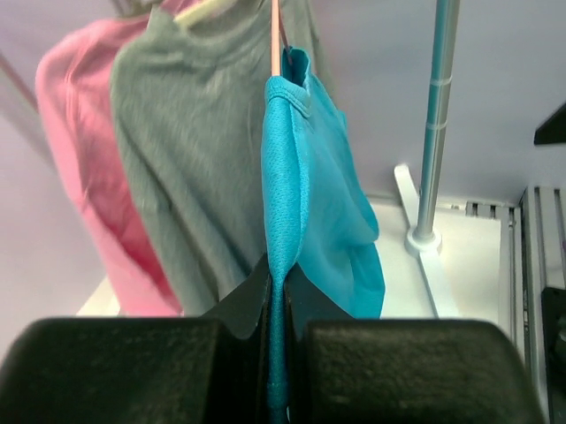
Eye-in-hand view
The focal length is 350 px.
The surface at [260, 293] sits 9.5 cm from the camera.
The surface at [513, 97] sits 52.5 cm from the camera.
In this image, the depth of the surface at [381, 110] is roughly 62.2 cm.
The z-distance from the camera to the surface at [187, 238] is 29.8 cm.
Comparing how far the surface at [468, 148] and the surface at [257, 309] are from the camera, the nearer is the surface at [257, 309].
Measured from the camera, the surface at [69, 109] is 24.4 cm away.
The actual distance between the surface at [513, 97] and the surface at [260, 293] is close to 59.6 cm.
